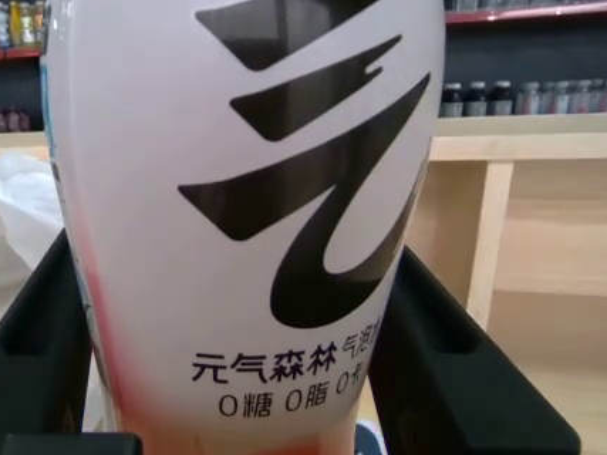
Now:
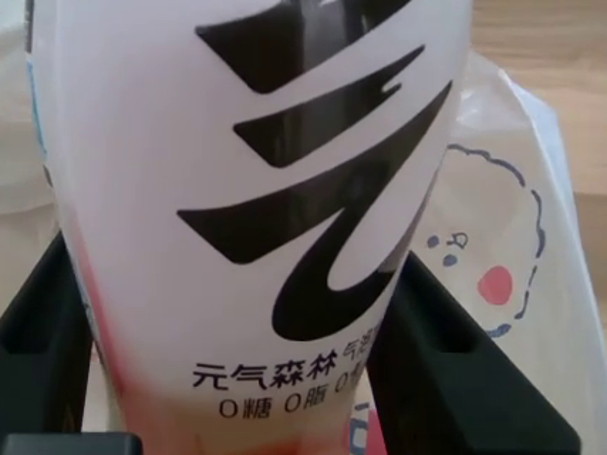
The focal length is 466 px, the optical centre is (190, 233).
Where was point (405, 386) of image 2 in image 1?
on the gripper
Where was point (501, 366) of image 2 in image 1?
on the gripper
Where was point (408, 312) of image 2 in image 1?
on the gripper
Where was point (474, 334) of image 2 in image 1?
on the gripper
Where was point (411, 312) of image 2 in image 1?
on the gripper
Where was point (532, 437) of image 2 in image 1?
on the gripper
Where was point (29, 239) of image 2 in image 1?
out of view
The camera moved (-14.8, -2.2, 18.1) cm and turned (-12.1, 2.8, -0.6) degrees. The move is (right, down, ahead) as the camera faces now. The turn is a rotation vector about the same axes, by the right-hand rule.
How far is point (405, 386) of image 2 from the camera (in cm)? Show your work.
Match in image 1: it moves with the camera, so can't triangulate
Estimated depth: about 8.4 cm
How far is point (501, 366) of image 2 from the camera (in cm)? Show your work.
Match in image 1: it moves with the camera, so can't triangulate
Estimated depth: about 7.7 cm
